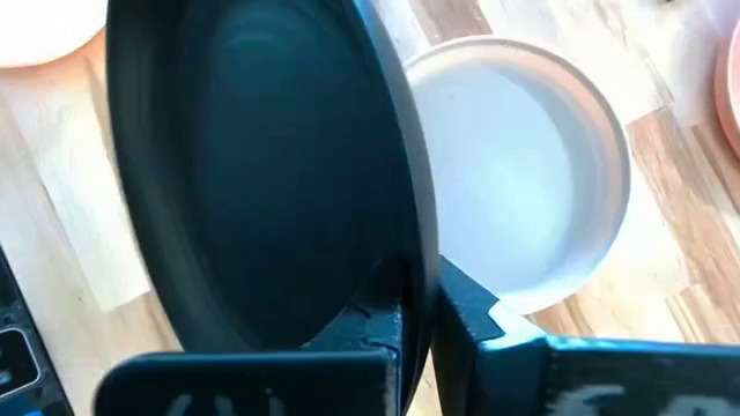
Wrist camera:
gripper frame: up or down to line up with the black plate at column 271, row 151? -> up
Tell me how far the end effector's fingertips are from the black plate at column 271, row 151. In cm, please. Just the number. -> 6.6
